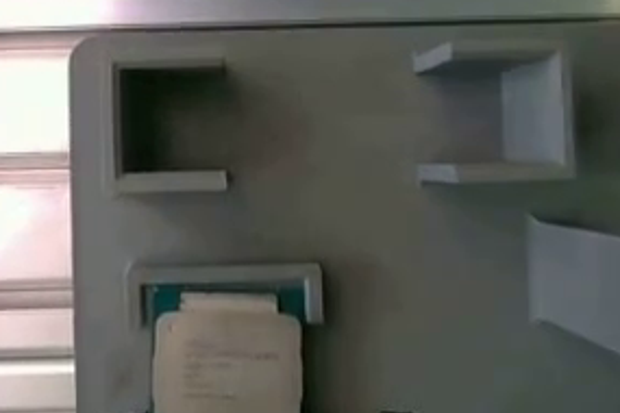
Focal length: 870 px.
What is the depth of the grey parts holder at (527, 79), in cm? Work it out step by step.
Physical size ≈ 3.7 cm
Edges: (491, 43), (496, 182)
Size in pixels = √((496 - 491)² + (182 - 43)²) = 139 px
Distance = focal length · physical size / size in pixels = 870 · 3.7 / 139 = 23.2 cm
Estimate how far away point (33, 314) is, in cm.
27.3
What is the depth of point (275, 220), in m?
0.27
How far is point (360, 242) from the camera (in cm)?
26.8
